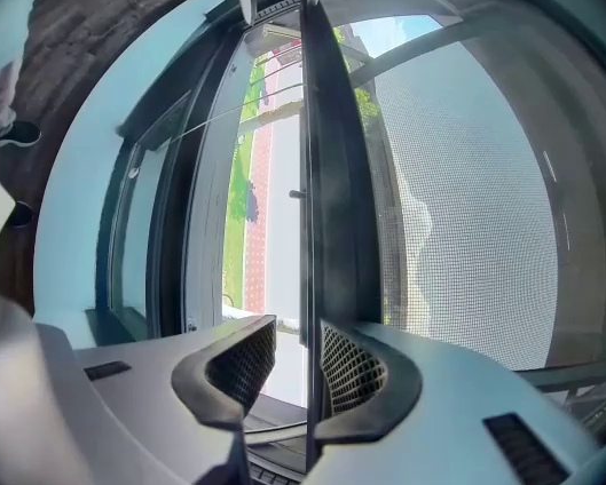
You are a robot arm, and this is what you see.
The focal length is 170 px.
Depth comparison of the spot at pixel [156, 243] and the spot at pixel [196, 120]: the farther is the spot at pixel [196, 120].
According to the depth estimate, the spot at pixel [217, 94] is 206mm from the camera.
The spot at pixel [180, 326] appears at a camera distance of 174mm.
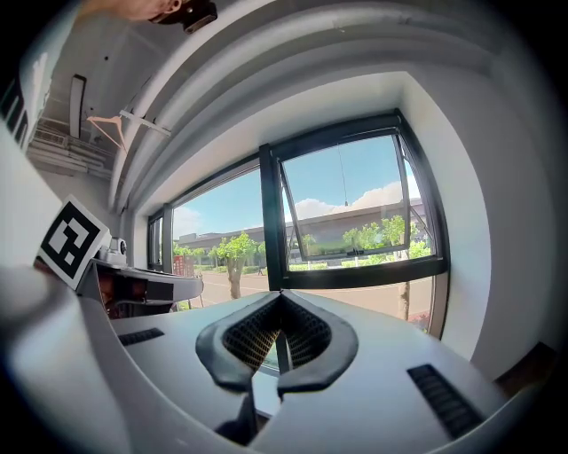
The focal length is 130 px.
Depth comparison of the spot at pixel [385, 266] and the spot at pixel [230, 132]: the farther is the spot at pixel [230, 132].
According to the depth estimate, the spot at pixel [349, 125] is 633mm from the camera.
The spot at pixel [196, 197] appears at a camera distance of 1299mm.
